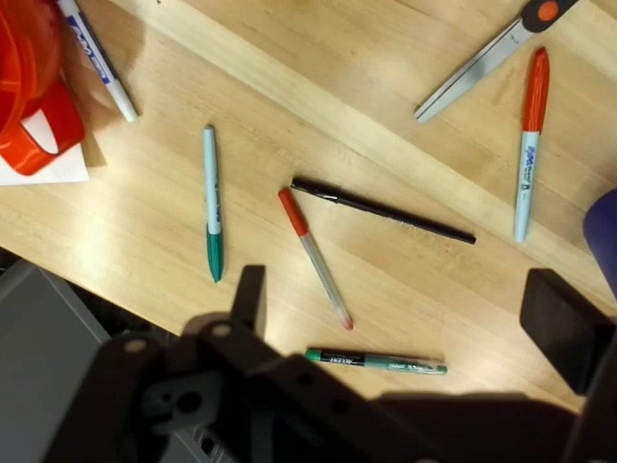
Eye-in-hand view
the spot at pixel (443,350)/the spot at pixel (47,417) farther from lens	spot at pixel (47,417)
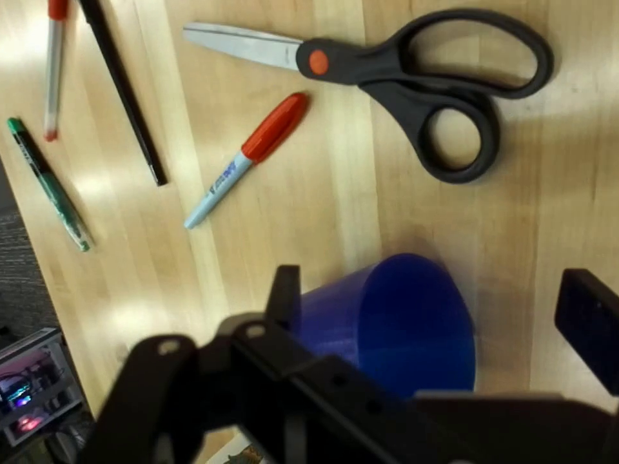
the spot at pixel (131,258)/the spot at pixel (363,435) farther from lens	spot at pixel (131,258)
